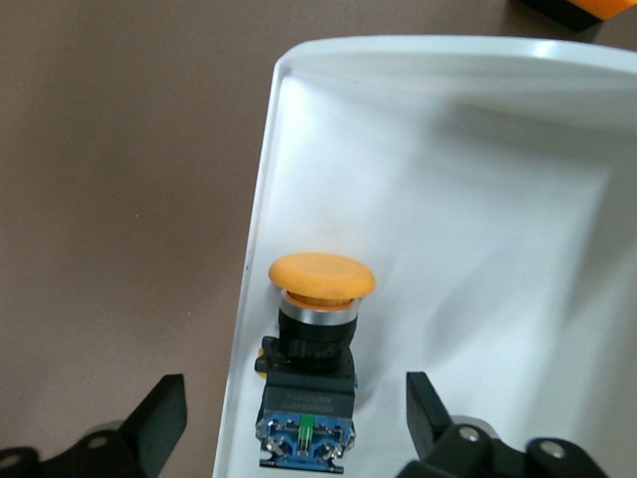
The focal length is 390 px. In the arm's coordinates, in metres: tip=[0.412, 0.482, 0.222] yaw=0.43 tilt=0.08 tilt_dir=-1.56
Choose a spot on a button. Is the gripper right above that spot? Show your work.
Button: pixel (310, 349)
Where the gripper would land: (295, 380)
Error right in the image: about 0.007 m
Error up in the image: about 0.024 m
Image right, in the arm's axes = (cos(yaw), sin(yaw)) = (cos(0.43), sin(0.43)) = (0.909, 0.417)
Image up, in the arm's axes = (-sin(yaw), cos(yaw)) = (-0.417, 0.909)
Move = error right * image right + error up * image up = 0.007 * (0.909, 0.417) + 0.024 * (-0.417, 0.909) = (-0.004, 0.025) m
Target = tip + move = (0.412, 0.482) + (-0.004, 0.025) = (0.408, 0.507) m
Distance to move = sqrt((-0.004)^2 + 0.025^2) = 0.025 m
Lined up (within 0.02 m)? 0.025 >= 0.02, so no
